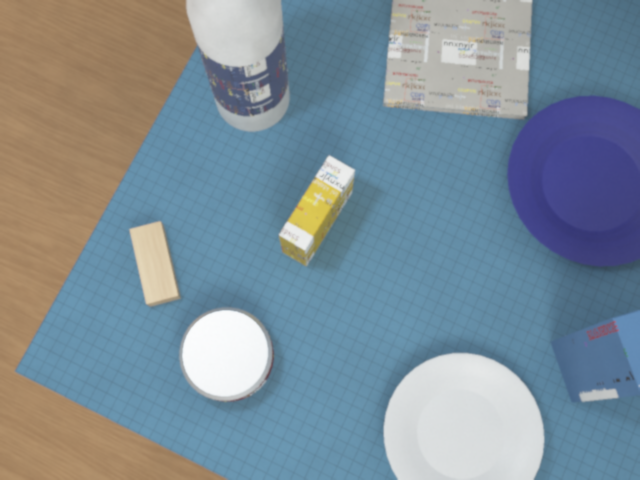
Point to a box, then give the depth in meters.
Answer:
(317, 210), 0.722 meters

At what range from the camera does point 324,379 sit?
760 millimetres

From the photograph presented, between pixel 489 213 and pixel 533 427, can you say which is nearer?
pixel 533 427

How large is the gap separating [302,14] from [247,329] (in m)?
0.342

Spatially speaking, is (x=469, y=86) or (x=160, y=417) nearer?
(x=160, y=417)

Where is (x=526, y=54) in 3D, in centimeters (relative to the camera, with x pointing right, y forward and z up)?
(21.2, 82.6, 19.1)

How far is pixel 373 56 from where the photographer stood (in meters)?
0.837

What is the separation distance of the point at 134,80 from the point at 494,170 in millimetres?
969

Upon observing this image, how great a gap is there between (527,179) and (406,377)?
0.758 feet

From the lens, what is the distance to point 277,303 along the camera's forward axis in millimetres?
777

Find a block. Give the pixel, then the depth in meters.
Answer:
(155, 264), 0.769 meters

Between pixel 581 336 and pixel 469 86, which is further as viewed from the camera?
pixel 469 86

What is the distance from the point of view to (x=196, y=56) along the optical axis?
83.7 centimetres

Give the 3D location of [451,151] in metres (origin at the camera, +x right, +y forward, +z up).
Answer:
(0.133, 0.813, 0.090)

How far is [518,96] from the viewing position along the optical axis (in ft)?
2.675

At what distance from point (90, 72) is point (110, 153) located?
0.175 m

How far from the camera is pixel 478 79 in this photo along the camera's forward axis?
2.690 feet

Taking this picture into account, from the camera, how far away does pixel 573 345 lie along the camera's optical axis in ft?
2.315

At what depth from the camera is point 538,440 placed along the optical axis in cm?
72.8
